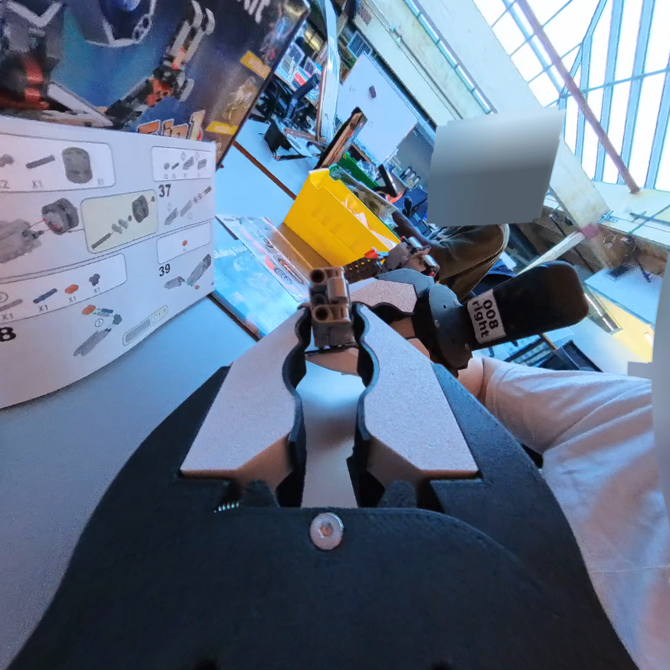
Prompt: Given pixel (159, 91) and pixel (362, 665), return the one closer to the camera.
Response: pixel (362, 665)

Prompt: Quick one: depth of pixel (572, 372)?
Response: approx. 394 millimetres

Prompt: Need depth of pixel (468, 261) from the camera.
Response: approx. 1313 millimetres

